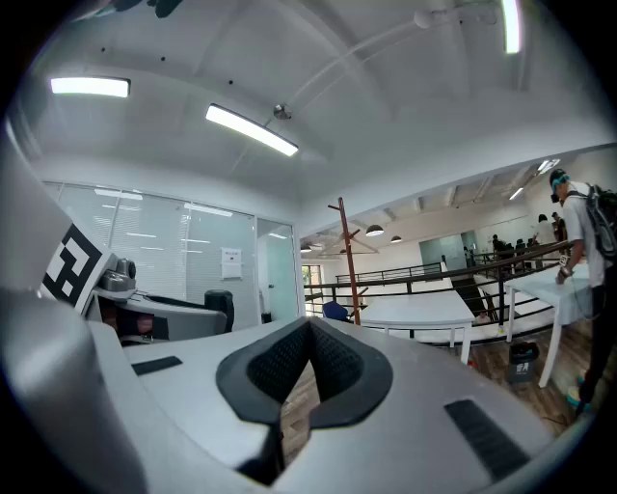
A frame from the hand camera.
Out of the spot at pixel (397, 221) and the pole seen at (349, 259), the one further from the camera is the spot at pixel (397, 221).
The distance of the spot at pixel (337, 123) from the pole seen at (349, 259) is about 9.0 feet.
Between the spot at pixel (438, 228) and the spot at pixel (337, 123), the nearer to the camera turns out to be the spot at pixel (337, 123).
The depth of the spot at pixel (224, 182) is 7.4 feet.
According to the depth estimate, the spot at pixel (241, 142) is 7.2 feet from the camera.
